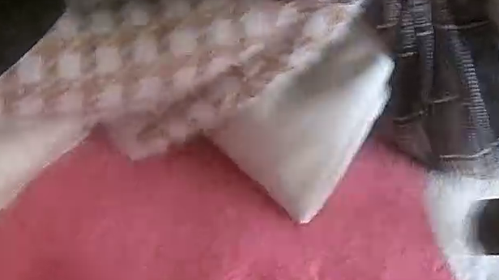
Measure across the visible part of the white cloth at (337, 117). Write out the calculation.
Actual size ≈ 6.0 cm
Edges: (252, 180), (387, 82)
Apparent size = sqrt((387 - 252)^2 + (180 - 82)^2) = 167 px
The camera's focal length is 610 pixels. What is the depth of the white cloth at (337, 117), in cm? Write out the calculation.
Depth = focal length * actual size / apparent size = 610 * 6.0 / 167 = 21.9 cm
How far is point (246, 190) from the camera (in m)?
0.214
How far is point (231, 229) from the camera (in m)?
0.200
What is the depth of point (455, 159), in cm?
24.1
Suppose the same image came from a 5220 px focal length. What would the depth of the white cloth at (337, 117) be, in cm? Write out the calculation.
Depth = focal length * actual size / apparent size = 5220 * 6.0 / 167 = 187.5 cm
